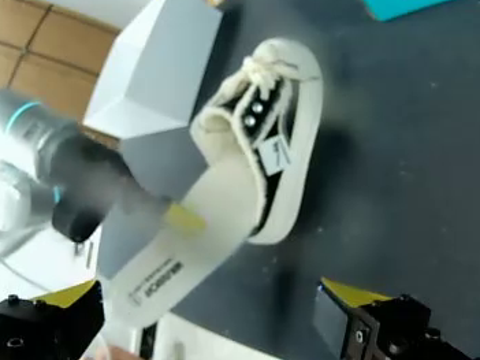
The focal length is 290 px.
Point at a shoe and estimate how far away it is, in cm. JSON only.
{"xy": [263, 112], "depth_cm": 28.4}
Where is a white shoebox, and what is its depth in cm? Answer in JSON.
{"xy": [151, 77], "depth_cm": 50.4}
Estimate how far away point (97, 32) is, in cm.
152.2
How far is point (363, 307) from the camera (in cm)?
7.5
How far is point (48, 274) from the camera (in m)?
1.418
